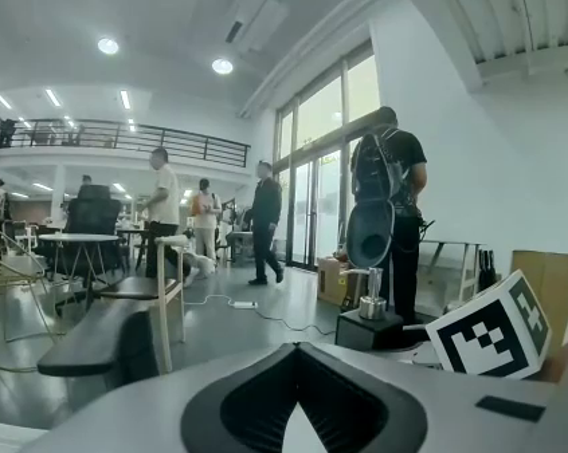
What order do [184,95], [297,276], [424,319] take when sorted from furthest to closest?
1. [184,95]
2. [297,276]
3. [424,319]

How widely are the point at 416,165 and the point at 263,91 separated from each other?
5182 millimetres

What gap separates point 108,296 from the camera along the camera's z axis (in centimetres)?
73.6

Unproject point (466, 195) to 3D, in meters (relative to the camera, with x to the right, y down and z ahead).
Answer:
(1.818, -0.362, 1.612)

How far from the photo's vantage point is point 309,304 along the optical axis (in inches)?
79.60

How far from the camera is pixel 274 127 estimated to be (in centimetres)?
562.7

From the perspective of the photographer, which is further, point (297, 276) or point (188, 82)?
point (188, 82)

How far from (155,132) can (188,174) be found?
1.554 metres

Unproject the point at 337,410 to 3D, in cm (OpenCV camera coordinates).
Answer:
(2.3, 8.1, 6.7)

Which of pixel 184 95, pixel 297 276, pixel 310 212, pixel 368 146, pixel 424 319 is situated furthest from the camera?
pixel 184 95

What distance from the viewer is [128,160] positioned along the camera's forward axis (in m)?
4.306

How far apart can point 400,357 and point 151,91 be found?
6990 millimetres

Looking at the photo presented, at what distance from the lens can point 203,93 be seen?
16.826 feet

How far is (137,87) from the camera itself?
432.7cm

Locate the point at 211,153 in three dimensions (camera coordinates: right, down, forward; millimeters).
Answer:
(-2085, -2136, 5613)

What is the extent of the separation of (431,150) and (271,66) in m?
4.664

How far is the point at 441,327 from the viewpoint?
11.6cm

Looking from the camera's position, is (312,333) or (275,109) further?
(275,109)

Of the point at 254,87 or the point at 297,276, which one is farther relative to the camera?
the point at 254,87

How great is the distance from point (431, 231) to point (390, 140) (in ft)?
4.178

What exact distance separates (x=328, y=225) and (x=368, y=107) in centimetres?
221.3

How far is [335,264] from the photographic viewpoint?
2.097 metres

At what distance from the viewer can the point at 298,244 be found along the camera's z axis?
4.459 m
